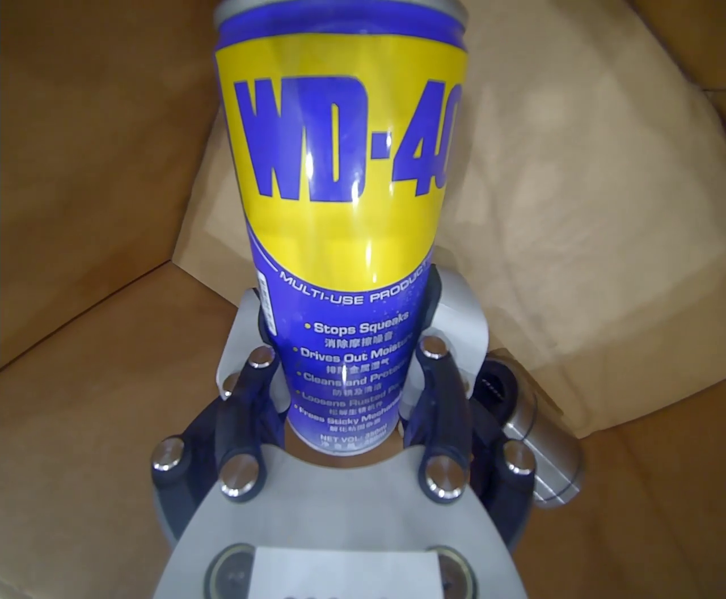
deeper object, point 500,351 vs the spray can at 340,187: Point 500,351.
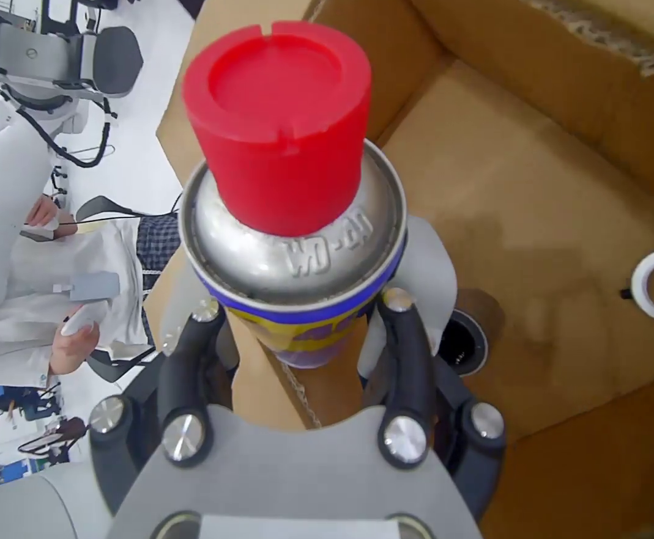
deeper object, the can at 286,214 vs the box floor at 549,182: The box floor.
